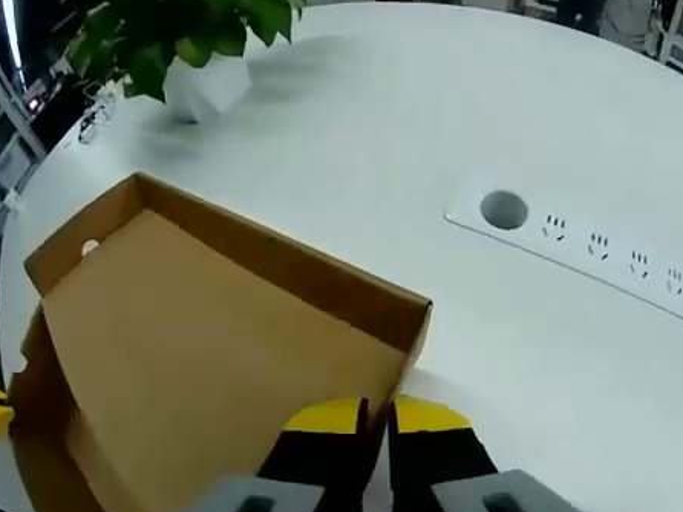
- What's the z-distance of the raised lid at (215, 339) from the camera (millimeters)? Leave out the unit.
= 170
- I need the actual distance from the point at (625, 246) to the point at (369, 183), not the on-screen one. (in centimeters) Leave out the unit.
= 24
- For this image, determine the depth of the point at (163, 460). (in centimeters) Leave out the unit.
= 12
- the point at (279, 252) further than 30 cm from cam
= Nope.
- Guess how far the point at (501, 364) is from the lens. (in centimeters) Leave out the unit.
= 18
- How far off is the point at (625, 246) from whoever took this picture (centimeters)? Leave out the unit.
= 19
